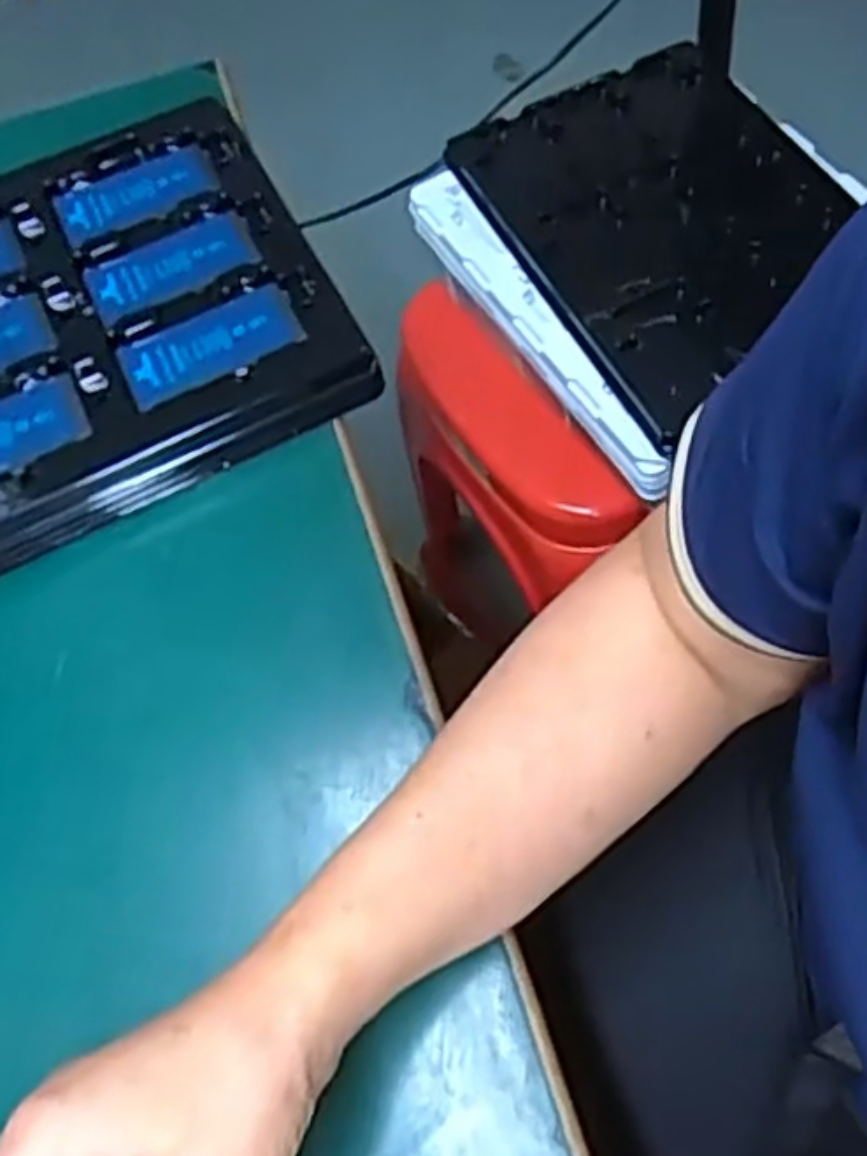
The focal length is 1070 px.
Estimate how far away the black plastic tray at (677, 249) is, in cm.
78.5
